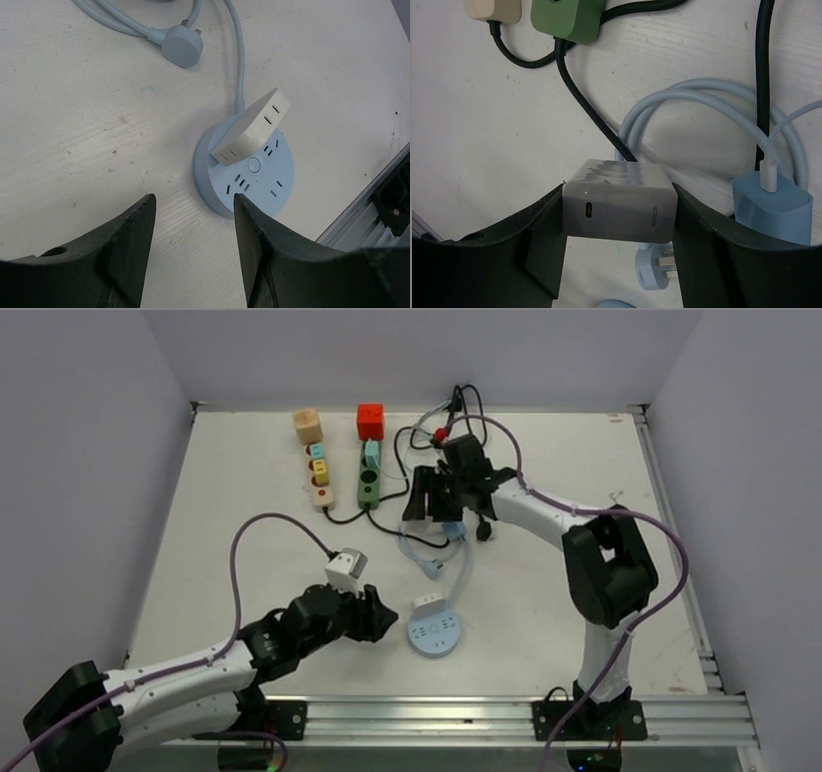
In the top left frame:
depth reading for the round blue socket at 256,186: 0.23 m
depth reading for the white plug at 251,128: 0.16 m
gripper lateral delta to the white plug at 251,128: 0.04 m to the right
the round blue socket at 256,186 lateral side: right
